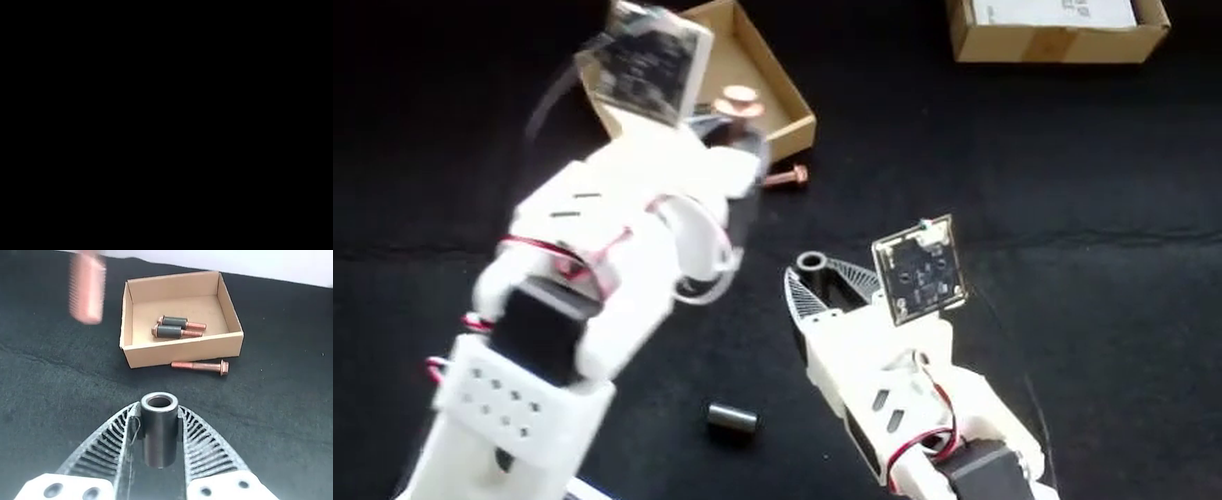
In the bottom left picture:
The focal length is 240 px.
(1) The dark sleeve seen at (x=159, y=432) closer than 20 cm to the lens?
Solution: Yes.
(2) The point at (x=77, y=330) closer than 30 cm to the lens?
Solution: No.
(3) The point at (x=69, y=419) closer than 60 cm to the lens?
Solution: Yes.
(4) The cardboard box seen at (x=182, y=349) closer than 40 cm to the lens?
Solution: Yes.
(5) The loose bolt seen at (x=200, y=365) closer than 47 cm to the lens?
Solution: Yes.
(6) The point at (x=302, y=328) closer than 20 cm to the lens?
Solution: No.
